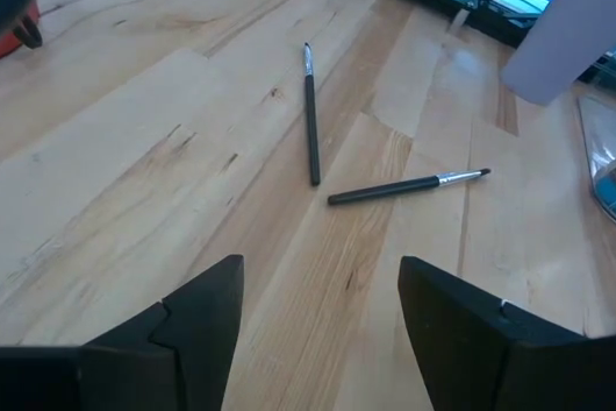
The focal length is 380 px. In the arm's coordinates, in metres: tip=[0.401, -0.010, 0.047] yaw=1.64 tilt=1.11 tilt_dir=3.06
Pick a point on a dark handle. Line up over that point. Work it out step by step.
Dark handle: at (312, 126)
Going straight down, the gripper lands at: (272, 347)
Error right in the image ≈ 0.021 m
Error up in the image ≈ 0.142 m
Image right, in the arm's axes = (cos(yaw), sin(yaw)) = (cos(1.64), sin(1.64)) = (-0.069, 0.998)
Image up, in the arm's axes = (-sin(yaw), cos(yaw)) = (-0.998, -0.069)
Move = error right · image right + error up · image up = 0.021 · (-0.069, 0.998) + 0.142 · (-0.998, -0.069) = (-0.143, 0.011) m
Goal = tip + move = (0.401, -0.010) + (-0.143, 0.011) = (0.258, 0.001) m
Distance to move = √((-0.143)² + 0.011²) = 0.143 m
Lined up to begin with (within 0.02 m)? 0.143 ≥ 0.02, so no
